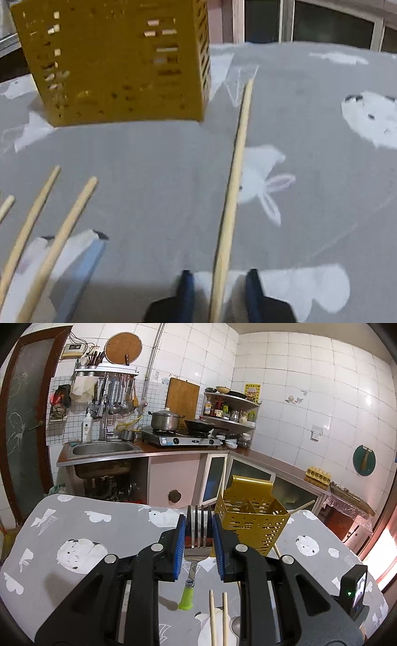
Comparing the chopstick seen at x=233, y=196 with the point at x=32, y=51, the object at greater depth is the point at x=32, y=51.
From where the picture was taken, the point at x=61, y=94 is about 22.7 centimetres away.
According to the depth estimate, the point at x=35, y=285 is 12.5 centimetres from the camera.
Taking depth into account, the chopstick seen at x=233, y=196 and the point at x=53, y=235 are 11.1 centimetres apart.
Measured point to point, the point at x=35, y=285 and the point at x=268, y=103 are 21.8 centimetres apart.
